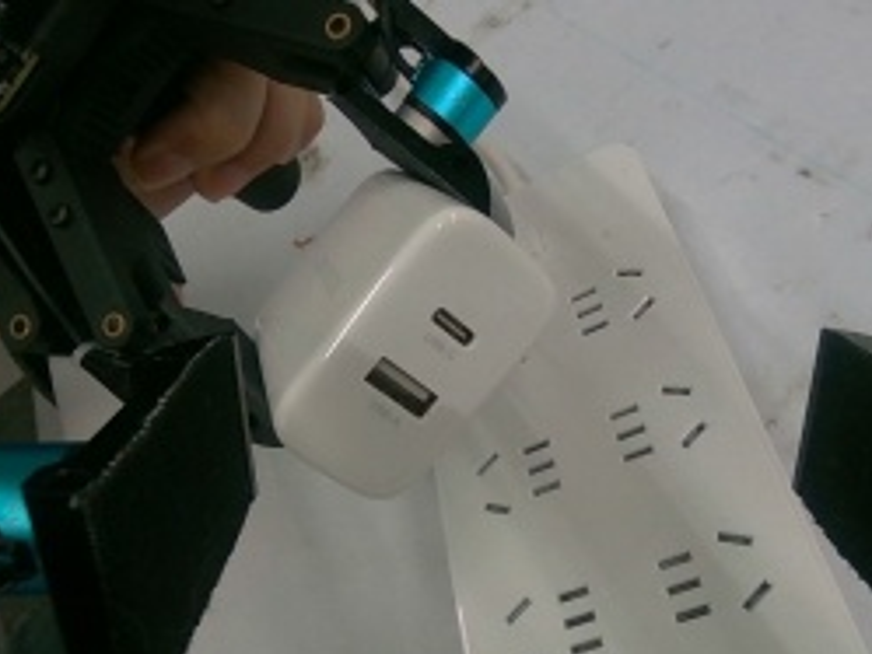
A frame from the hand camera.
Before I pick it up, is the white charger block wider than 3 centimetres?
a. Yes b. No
a

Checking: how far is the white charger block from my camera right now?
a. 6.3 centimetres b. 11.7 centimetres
b

